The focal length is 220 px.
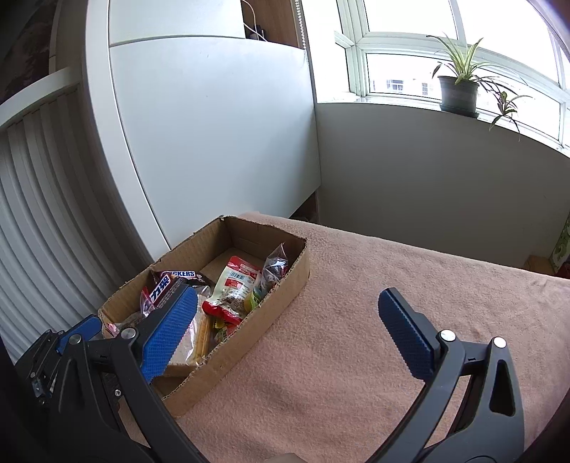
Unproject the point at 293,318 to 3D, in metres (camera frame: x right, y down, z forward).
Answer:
(0.009, 0.110, 0.242)

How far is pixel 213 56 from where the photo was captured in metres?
0.304

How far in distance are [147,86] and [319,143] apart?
0.614 metres

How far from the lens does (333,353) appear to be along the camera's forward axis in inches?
7.75

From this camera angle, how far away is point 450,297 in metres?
0.216

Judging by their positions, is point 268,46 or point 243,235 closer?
point 243,235

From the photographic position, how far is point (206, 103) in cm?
32.9

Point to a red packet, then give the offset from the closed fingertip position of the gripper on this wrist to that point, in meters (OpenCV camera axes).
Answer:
[237, 285], offset (-0.059, 0.036, 0.124)

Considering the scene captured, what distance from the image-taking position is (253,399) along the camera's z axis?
0.530ft

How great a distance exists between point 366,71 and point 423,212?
99.3 cm

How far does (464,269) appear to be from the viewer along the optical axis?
0.243 metres

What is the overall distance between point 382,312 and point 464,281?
0.805 feet

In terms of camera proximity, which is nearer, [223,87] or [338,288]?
[338,288]

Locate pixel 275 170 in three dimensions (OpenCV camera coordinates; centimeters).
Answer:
(-2.6, -14.3, 56.4)

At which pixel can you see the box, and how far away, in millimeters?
[285,285], 223 millimeters

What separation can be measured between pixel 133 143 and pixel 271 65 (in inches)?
15.50

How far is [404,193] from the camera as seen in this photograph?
2.178ft

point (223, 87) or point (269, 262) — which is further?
point (223, 87)

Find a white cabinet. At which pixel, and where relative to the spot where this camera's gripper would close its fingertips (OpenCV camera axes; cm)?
(214, 125), offset (-13.3, -22.1, 23.1)

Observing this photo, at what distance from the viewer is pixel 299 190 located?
2.277ft
